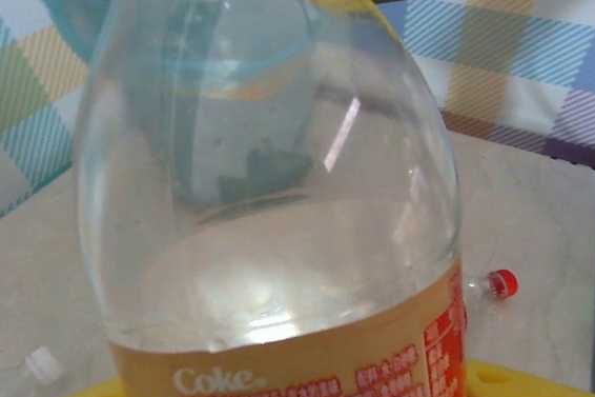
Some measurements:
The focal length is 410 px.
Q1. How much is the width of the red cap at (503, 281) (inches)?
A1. 1.1 inches

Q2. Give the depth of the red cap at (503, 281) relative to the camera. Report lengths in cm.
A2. 42.8 centimeters

